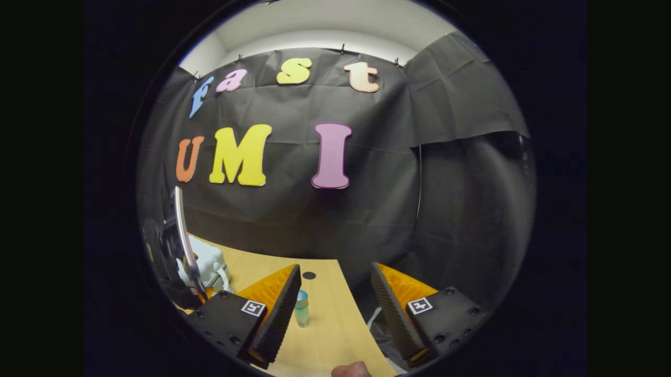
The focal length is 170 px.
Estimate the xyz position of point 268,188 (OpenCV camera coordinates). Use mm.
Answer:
(-291, -80, 714)

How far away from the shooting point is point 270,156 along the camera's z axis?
0.702 m

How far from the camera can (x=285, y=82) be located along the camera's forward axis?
65.8 centimetres

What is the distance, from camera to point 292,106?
67.6cm

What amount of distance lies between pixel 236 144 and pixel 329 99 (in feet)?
1.673

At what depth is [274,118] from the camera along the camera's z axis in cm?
67.6

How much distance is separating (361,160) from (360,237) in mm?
407

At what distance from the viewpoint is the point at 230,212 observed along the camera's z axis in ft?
2.348

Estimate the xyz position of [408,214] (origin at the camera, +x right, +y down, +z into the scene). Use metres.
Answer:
(0.379, 0.059, 0.821)

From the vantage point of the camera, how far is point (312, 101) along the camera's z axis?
681 mm

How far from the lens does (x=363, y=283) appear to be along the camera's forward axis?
835 mm

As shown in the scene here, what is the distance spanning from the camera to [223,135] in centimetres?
65.0

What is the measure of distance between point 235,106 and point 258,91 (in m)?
0.150

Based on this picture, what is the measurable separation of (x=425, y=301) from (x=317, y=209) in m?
0.697
